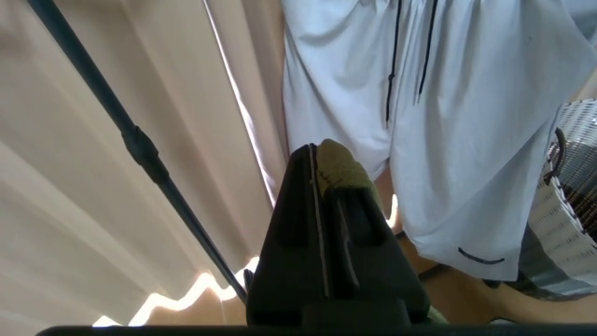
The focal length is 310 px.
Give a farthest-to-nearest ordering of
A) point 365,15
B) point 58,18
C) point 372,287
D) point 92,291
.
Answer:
1. point 92,291
2. point 365,15
3. point 58,18
4. point 372,287

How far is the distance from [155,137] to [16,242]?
43.8 centimetres

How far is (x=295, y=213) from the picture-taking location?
0.093 meters

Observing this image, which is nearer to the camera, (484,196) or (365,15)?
(365,15)

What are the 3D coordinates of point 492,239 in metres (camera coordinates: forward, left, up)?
(0.688, -0.458, -0.170)

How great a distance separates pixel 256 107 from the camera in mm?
628

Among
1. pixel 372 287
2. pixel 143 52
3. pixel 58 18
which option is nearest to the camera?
pixel 372 287

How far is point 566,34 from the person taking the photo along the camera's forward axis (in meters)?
0.357

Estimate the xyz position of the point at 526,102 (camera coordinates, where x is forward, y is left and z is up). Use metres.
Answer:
(0.426, -0.333, 0.090)

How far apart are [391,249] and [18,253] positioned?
0.961 meters

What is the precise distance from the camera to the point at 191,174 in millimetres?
764

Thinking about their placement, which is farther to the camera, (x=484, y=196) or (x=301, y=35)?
(x=484, y=196)

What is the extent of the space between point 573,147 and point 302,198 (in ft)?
4.031

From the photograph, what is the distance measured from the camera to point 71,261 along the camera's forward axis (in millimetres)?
839

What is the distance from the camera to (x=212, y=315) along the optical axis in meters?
1.093

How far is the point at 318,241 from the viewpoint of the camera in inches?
3.31

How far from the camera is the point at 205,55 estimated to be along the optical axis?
0.545m

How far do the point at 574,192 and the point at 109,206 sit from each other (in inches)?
55.41

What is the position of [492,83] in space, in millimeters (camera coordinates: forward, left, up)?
(432, -288, 118)

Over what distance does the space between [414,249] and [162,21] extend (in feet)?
3.483

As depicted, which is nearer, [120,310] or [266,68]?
[266,68]

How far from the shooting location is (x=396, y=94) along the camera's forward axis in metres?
0.529

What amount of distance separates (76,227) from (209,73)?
0.535 m
